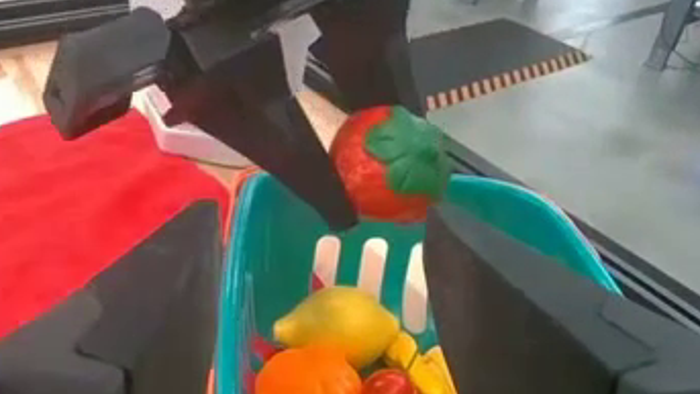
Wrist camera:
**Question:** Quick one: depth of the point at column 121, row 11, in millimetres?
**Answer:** 668mm

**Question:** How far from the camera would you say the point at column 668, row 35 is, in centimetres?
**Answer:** 314.3cm

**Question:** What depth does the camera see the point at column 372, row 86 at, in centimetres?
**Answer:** 27.6cm

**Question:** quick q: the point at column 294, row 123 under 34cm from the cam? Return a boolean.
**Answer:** true

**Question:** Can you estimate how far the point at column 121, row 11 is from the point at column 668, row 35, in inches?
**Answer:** 119.6in

